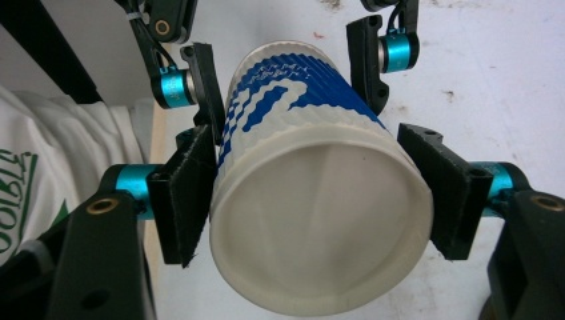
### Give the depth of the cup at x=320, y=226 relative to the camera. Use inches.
Maybe 3.1 inches.

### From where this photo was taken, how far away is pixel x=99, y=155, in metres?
Roughly 0.299 metres from the viewpoint.

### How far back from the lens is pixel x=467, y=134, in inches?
Estimated at 9.8 inches.

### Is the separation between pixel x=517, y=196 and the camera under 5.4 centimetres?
no

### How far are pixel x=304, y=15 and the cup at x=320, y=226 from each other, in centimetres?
approx 27.7 centimetres

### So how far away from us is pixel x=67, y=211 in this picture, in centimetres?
Estimated at 25.3 centimetres.

